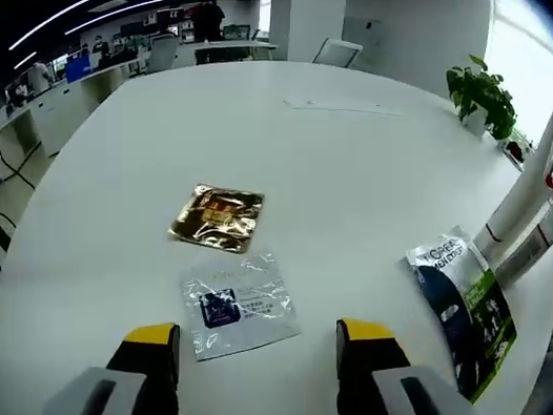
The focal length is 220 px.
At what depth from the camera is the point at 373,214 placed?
0.643ft

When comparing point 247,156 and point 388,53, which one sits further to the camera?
point 388,53

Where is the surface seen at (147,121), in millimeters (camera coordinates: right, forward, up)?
(-218, 317, 154)

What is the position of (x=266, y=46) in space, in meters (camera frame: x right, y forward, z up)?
(-0.064, 1.868, 1.677)

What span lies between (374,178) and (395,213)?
0.181ft

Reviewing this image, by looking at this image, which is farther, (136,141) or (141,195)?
(136,141)

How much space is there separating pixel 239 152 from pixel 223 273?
0.151 meters

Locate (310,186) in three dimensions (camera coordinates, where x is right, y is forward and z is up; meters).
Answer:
(0.033, 0.216, 0.021)

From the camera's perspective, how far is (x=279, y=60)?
2379mm

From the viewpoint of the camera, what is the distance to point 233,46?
5.950ft

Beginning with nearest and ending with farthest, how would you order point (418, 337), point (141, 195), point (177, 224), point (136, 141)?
1. point (418, 337)
2. point (177, 224)
3. point (141, 195)
4. point (136, 141)

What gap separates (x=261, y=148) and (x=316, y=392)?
0.245 meters

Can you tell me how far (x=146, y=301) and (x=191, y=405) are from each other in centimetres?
7.6

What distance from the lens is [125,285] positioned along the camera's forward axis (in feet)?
0.414

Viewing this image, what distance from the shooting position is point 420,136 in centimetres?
37.0

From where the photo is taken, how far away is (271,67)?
658 millimetres

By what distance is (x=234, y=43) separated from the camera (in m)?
2.022

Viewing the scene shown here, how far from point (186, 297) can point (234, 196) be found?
0.323ft

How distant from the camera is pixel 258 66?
2.184 ft

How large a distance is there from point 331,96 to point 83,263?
0.530 metres

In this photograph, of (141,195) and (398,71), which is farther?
(398,71)

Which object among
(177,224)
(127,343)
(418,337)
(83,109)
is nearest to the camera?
(127,343)

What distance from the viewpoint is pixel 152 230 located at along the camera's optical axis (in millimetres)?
163
